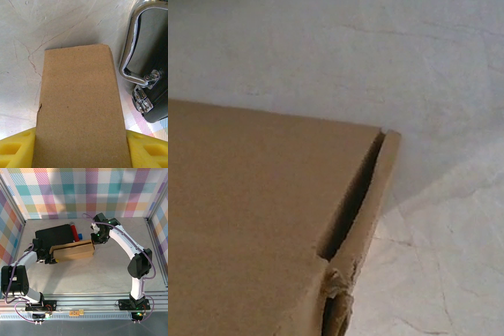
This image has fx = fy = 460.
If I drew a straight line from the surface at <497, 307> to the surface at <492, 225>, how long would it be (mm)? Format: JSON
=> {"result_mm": 46}
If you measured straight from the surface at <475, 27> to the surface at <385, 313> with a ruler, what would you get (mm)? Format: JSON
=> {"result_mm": 163}
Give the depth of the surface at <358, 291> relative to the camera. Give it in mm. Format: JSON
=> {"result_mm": 268}
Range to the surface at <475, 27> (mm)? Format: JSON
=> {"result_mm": 247}
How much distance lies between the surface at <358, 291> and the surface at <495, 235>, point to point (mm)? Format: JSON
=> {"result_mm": 82}
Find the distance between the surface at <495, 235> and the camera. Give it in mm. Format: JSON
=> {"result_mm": 252}
